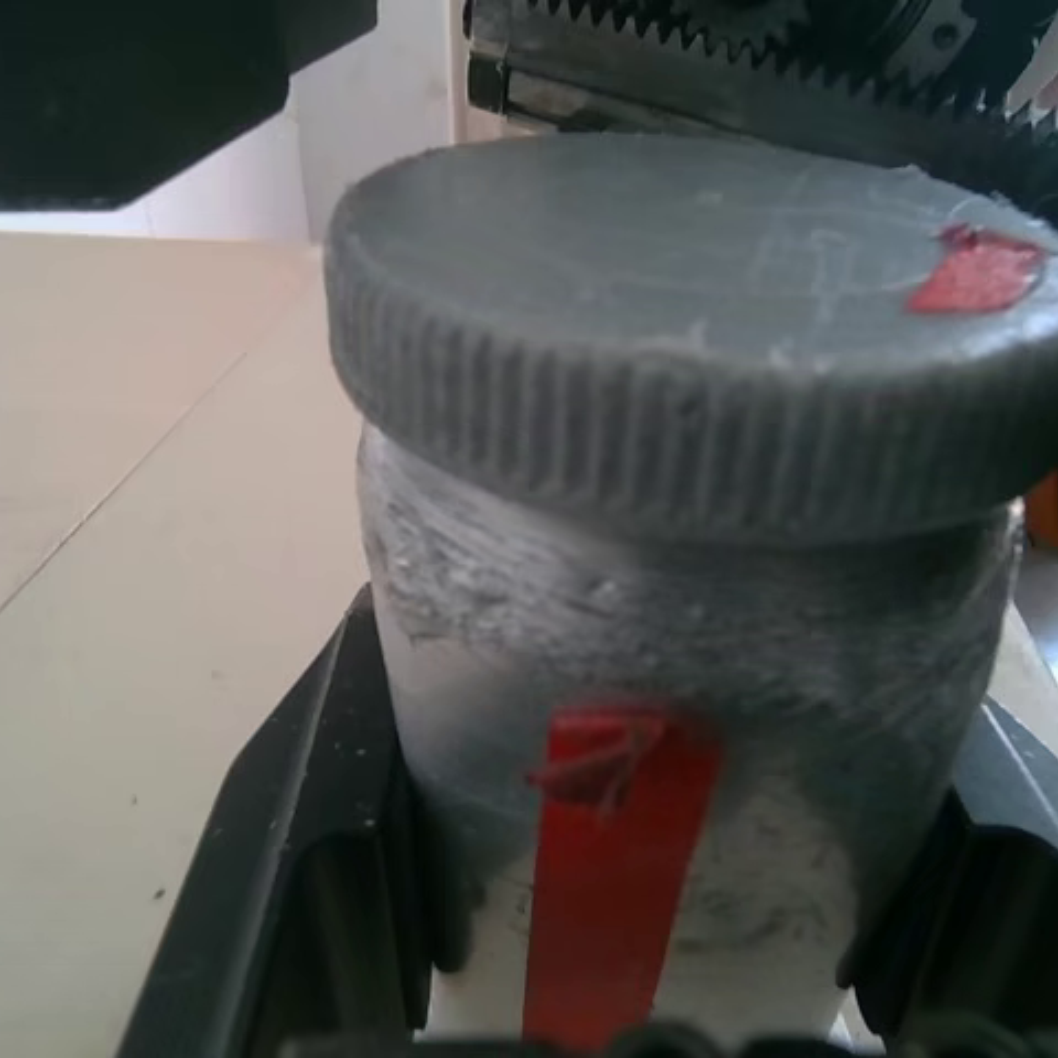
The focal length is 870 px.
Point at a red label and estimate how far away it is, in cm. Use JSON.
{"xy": [589, 931], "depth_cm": 6.1}
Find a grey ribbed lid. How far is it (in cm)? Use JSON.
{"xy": [673, 384], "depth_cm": 4.8}
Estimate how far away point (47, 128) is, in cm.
6.7
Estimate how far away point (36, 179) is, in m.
0.068
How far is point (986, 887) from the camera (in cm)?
6.2
